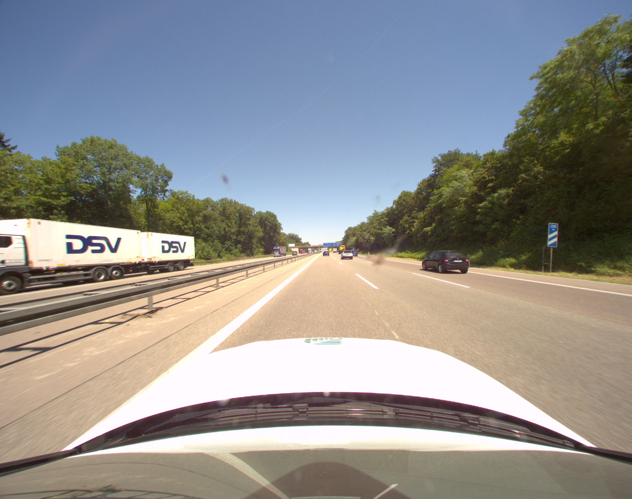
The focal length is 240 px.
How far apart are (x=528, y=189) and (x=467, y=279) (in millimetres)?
18155

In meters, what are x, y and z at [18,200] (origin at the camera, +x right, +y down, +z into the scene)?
(-49.84, -7.73, 39.02)

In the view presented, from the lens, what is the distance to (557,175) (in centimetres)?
1907

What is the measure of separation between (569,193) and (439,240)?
729 inches

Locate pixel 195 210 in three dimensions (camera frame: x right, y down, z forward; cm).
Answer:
(-3874, -1145, 7321)

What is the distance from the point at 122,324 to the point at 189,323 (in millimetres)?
1443

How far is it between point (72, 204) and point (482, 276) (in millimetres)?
67144

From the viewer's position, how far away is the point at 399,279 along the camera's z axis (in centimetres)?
1206

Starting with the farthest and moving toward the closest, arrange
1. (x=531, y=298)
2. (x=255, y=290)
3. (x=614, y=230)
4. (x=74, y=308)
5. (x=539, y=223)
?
(x=539, y=223) → (x=614, y=230) → (x=255, y=290) → (x=531, y=298) → (x=74, y=308)

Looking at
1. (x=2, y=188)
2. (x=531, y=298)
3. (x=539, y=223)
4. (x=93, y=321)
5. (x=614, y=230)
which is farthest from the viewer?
(x=2, y=188)

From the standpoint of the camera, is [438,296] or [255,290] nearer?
[438,296]

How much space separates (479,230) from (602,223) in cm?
1024

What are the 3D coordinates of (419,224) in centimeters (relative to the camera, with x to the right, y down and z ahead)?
(1831, -426, 4379)

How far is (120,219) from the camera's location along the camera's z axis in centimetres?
5123

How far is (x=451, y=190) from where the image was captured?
101 feet

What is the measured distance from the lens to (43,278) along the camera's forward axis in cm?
1352

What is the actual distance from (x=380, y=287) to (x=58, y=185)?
54.1 m

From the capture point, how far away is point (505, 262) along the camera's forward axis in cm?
1911

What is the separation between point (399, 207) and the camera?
58978mm

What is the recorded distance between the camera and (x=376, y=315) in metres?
5.36

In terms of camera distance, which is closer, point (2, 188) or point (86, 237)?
point (86, 237)

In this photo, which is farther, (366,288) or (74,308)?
(366,288)

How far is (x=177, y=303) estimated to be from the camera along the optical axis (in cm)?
709
